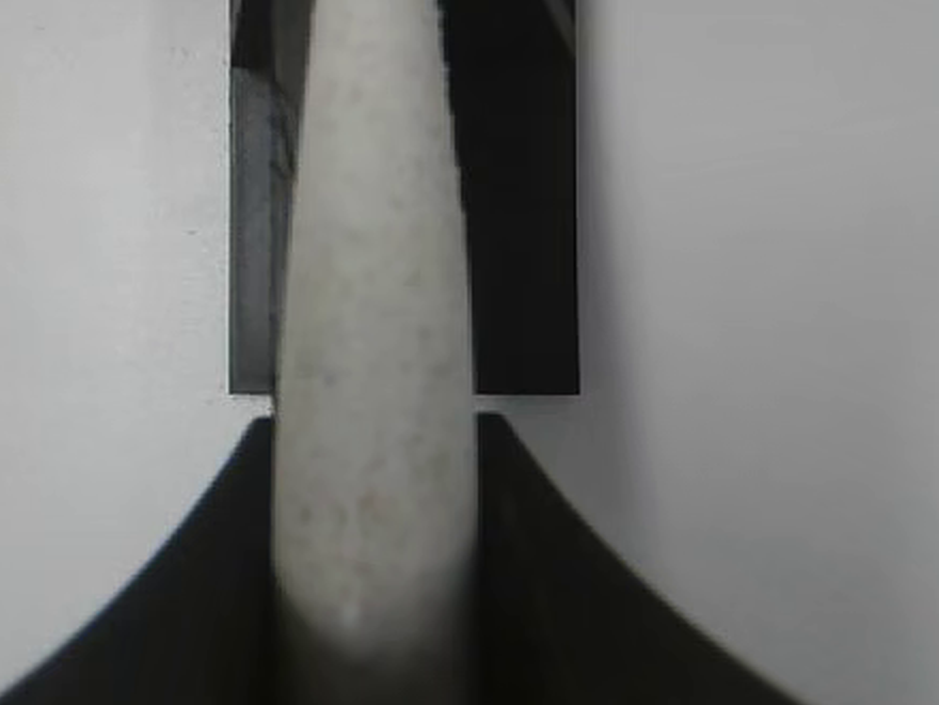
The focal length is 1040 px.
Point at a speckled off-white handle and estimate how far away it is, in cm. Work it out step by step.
Position in the image: (374, 500)
Edges: (282, 334), (468, 334)
Size in the image = 468 - 282 = 186 px
Physical size ≈ 1.7 cm
Depth = focal length · physical size / size in the image = 1040 · 1.7 / 186 = 9.5 cm
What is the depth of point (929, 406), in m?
0.234
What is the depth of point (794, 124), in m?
0.238
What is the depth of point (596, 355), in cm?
23.7
